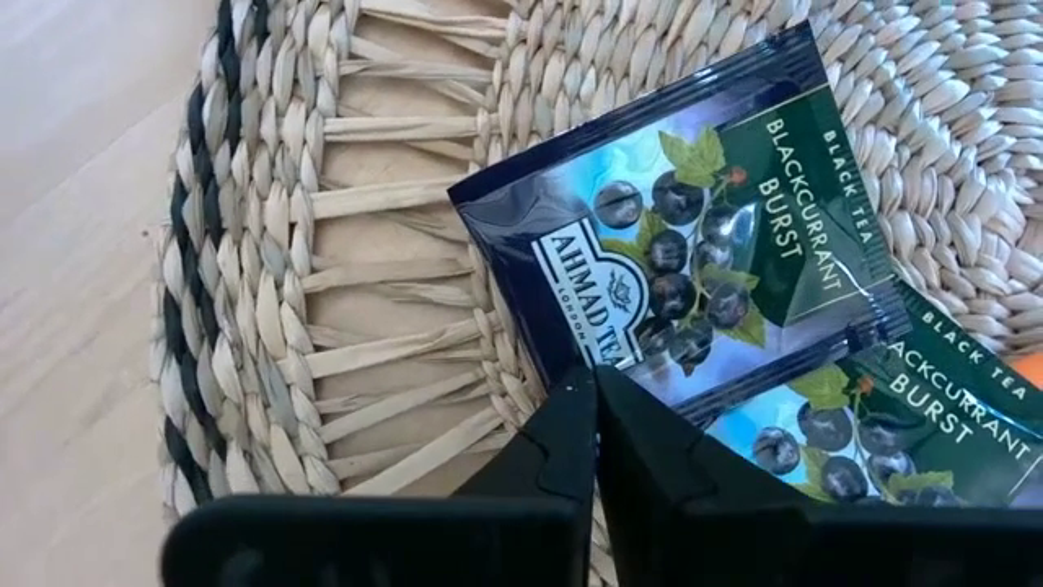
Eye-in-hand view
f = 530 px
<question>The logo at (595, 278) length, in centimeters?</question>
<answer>About 3.0 cm.</answer>
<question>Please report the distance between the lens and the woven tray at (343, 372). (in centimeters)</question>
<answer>That's 10.8 cm.</answer>
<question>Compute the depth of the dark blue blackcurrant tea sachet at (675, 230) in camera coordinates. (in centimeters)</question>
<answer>Approximately 10.2 cm.</answer>
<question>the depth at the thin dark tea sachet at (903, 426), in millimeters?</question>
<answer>I'd say 105 mm.</answer>
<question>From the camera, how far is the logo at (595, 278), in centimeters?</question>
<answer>10.2 cm.</answer>
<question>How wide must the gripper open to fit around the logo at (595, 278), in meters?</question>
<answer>About 0.017 m.</answer>
